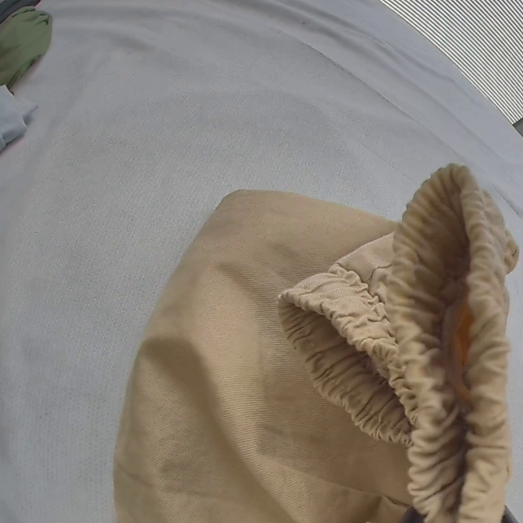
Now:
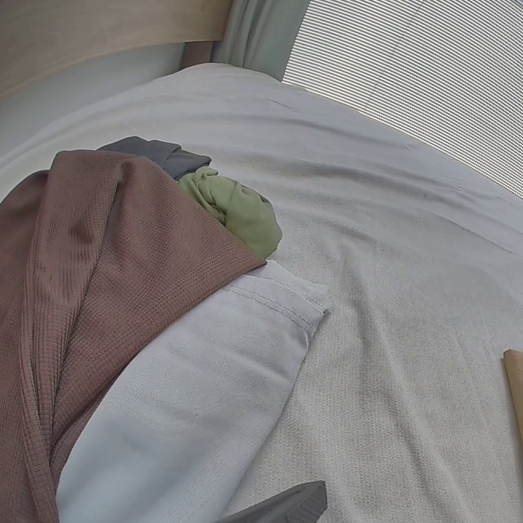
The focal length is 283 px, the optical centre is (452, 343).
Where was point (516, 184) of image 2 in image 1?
[490, 90]
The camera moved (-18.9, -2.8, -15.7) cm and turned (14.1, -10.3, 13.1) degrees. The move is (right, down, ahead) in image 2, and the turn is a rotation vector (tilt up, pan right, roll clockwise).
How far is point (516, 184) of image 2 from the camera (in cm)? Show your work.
Same point in image 1: (490, 90)
Lens distortion: too large to triangulate
Depth by eye ≈ 127.4 cm
